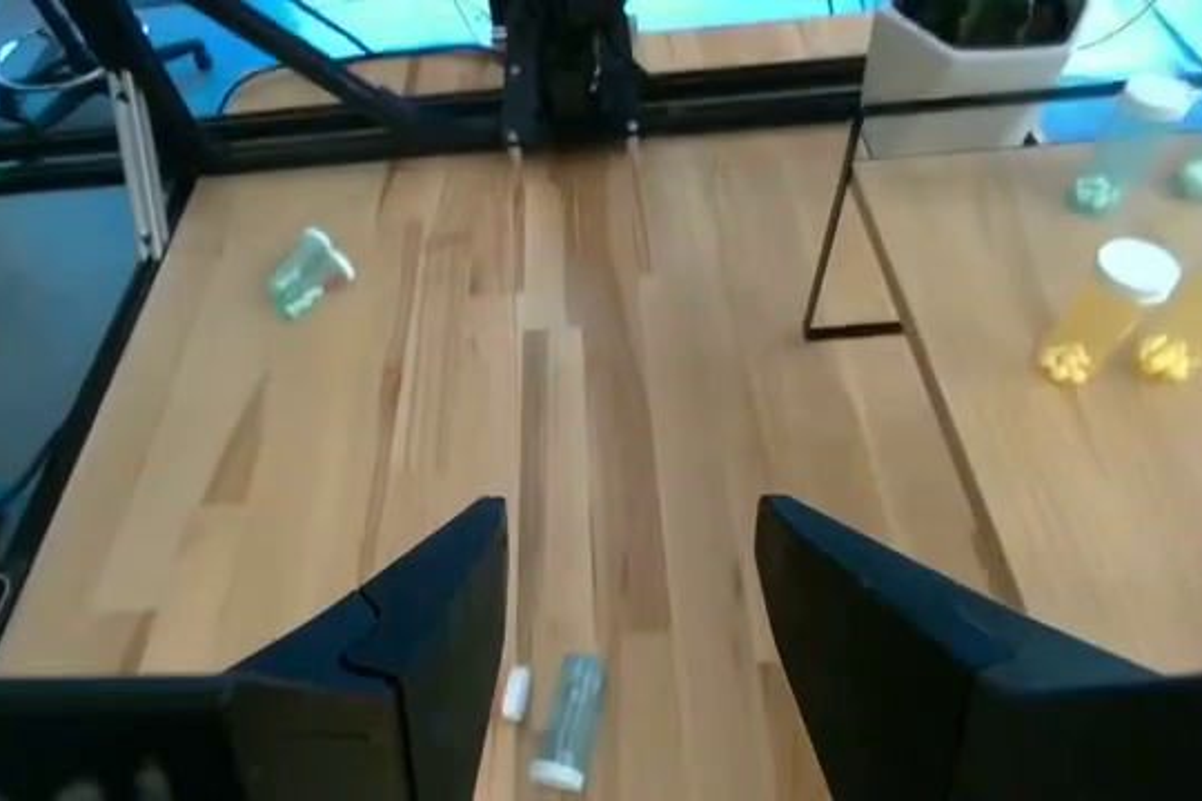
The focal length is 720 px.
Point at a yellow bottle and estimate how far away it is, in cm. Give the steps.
Location: (1127, 288)
Opposite edges: (1042, 369), (1157, 248)
Size in pixels = √((1157 - 1042)² + (369 - 248)²) = 167 px
Physical size ≈ 6.3 cm
Depth = focal length · physical size / size in pixels = 720 · 6.3 / 167 = 27.2 cm
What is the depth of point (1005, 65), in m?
0.468
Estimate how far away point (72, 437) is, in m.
0.510
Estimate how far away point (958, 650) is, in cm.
6.2
